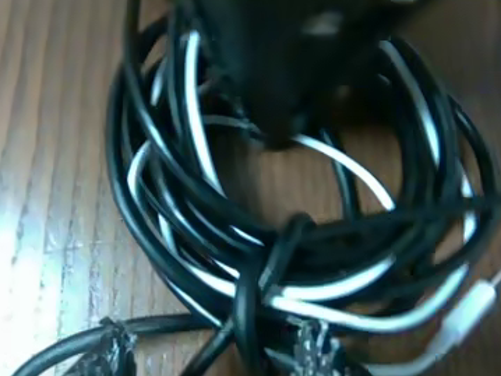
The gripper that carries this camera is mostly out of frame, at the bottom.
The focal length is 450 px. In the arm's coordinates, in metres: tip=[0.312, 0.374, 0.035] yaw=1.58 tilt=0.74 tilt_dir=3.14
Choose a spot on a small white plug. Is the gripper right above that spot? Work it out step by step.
Small white plug: pixel (477, 299)
Going straight down, the gripper lands at: (205, 362)
Offset right in the image ≈ 0.083 m
Offset up in the image ≈ 0.018 m
Image right, in the arm's axes = (cos(yaw), sin(yaw)) = (cos(1.58), sin(1.58)) = (-0.009, 1.000)
Image up, in the arm's axes = (-sin(yaw), cos(yaw)) = (-1.000, -0.009)
Move = offset right × image right + offset up × image up = 0.083 × (-0.009, 1.000) + 0.018 × (-1.000, -0.009) = (-0.019, 0.083) m
Goal = tip + move = (0.312, 0.374) + (-0.019, 0.083) = (0.293, 0.457) m
Length of the move = √((-0.019)² + 0.083²) = 0.085 m
Lined up (within 0.02 m)? 0.085 ≥ 0.02, so no
